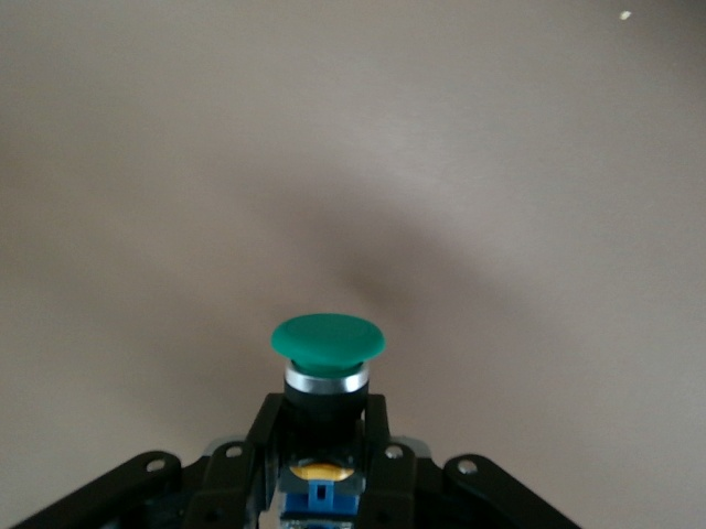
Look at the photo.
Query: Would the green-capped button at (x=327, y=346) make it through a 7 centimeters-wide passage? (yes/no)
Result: yes
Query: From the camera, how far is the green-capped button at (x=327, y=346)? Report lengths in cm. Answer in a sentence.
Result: From the lens, the green-capped button at (x=327, y=346) is about 14.7 centimeters away.
